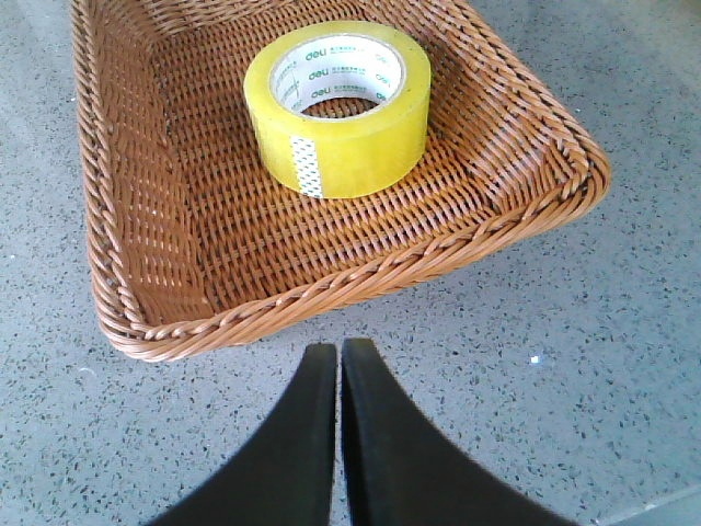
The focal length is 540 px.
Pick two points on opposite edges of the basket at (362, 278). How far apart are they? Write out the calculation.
Real size: about 25.1 cm
Edge pixels: (84, 183), (595, 144)
Size in pixels = sqrt((595 - 84)^2 + (183 - 144)^2) = 512 px
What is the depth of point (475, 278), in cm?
29.9
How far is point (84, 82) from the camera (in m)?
0.321
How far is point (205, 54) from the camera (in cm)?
41.7
